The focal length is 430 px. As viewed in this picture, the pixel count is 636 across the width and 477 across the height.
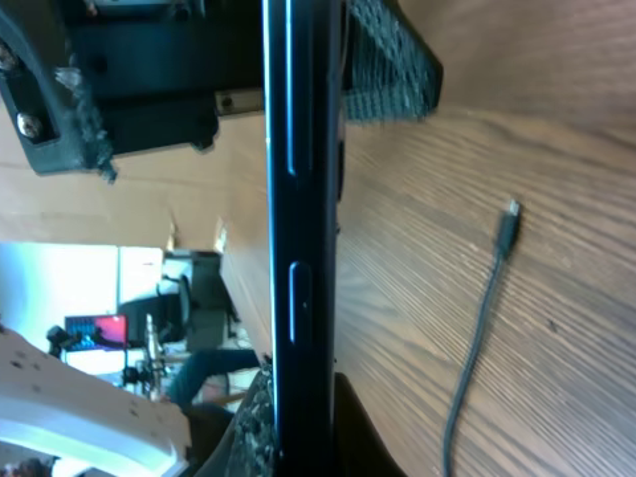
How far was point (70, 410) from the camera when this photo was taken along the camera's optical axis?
0.328m

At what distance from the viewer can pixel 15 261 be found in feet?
10.867

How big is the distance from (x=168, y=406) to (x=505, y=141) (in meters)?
0.374

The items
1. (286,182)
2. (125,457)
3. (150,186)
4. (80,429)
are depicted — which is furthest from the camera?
(150,186)

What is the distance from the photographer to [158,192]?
3.159 feet

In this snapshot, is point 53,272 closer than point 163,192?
No

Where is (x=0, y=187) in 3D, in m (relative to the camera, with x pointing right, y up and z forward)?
(-0.671, 0.108, 0.897)

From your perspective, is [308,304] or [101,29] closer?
[308,304]

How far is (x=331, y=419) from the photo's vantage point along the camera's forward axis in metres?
0.066

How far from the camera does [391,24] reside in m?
0.142

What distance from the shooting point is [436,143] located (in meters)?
0.314

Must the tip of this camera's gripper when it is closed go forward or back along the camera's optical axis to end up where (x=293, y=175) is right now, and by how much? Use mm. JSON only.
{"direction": "back", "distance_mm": 38}

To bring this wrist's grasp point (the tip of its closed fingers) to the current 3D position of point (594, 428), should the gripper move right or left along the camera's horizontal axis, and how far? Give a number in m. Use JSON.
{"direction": "right", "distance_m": 0.133}

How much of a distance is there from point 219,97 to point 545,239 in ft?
0.595

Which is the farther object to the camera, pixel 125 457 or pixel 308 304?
pixel 125 457

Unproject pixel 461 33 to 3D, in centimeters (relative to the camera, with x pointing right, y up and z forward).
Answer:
(9.9, 14.1, 29.4)

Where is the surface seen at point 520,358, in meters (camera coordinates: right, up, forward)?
(0.114, -0.068, 0.243)

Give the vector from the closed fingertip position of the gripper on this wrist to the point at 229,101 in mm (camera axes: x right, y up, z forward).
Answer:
(-37, 93, 89)

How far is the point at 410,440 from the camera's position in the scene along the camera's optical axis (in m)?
0.330

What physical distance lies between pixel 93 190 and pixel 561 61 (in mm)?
943

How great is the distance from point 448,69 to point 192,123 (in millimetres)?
207

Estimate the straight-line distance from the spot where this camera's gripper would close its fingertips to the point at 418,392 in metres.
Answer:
0.254

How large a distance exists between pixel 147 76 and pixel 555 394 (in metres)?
0.245

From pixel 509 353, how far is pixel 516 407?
0.030m

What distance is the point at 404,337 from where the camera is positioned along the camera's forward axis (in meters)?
0.340

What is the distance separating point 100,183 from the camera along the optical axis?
932 mm

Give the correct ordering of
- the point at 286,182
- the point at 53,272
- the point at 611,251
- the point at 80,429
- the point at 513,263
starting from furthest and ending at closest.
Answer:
the point at 53,272 > the point at 80,429 > the point at 513,263 > the point at 611,251 > the point at 286,182
